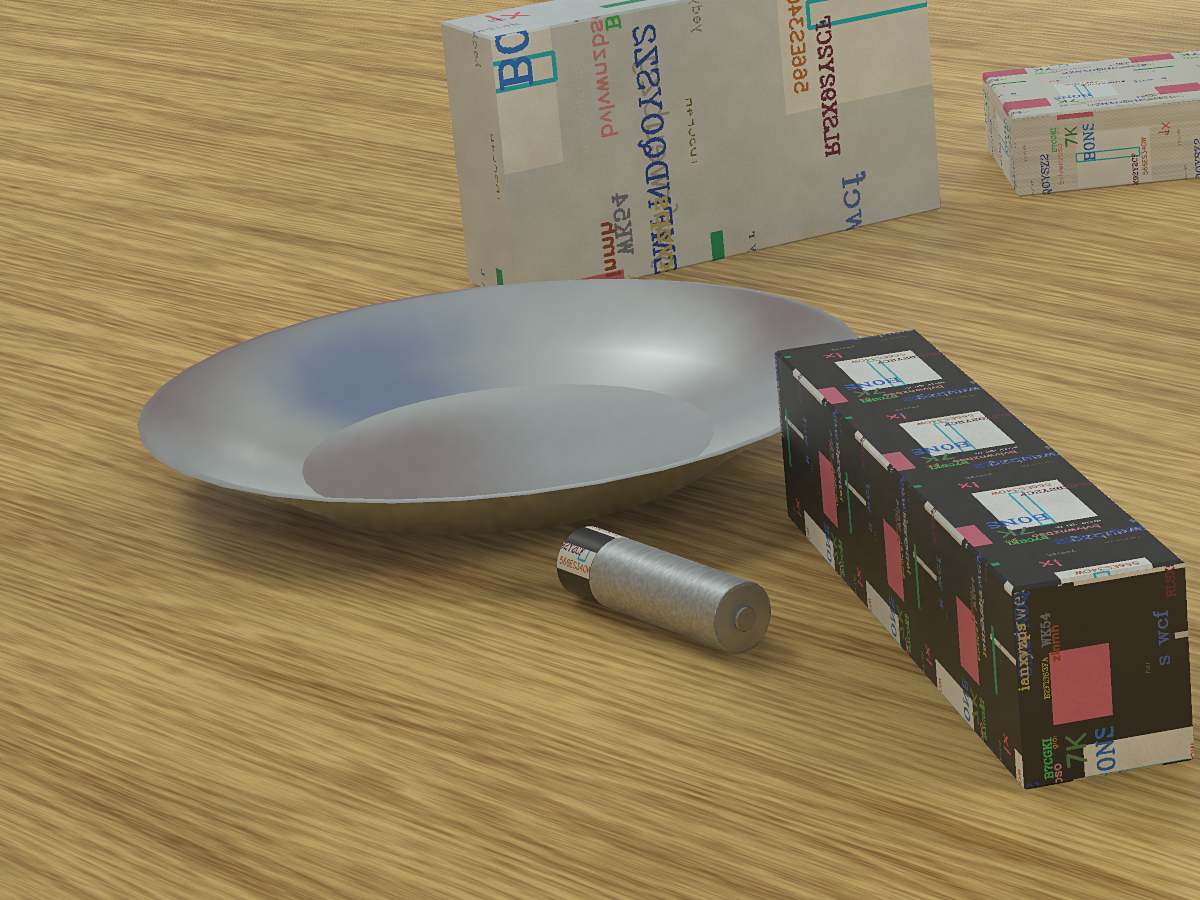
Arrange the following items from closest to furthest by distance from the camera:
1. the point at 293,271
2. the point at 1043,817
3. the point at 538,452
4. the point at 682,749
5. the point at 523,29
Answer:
the point at 1043,817 < the point at 682,749 < the point at 538,452 < the point at 523,29 < the point at 293,271

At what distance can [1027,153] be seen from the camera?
1283mm

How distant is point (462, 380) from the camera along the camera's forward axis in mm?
1118

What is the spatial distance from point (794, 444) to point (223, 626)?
0.517 ft

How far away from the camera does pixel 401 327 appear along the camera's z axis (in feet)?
3.72

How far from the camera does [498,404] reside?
109.8cm

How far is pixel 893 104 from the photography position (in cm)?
126.3

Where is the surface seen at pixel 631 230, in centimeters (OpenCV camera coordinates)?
(1.1, -7.4, 122.7)

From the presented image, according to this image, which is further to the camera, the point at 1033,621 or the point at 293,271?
the point at 293,271

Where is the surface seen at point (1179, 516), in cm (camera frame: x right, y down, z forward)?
(15.2, 1.7, 96.0)

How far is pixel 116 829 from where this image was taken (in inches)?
32.66

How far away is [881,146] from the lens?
4.149ft

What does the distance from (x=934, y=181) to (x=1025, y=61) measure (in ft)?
0.76

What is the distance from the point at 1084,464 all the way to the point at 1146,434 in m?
0.03

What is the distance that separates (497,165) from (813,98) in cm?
11.8

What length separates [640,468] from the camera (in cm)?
102.8

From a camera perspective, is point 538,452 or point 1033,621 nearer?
point 1033,621

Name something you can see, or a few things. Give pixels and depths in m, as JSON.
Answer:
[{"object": "battery", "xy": [664, 589], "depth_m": 0.904}]
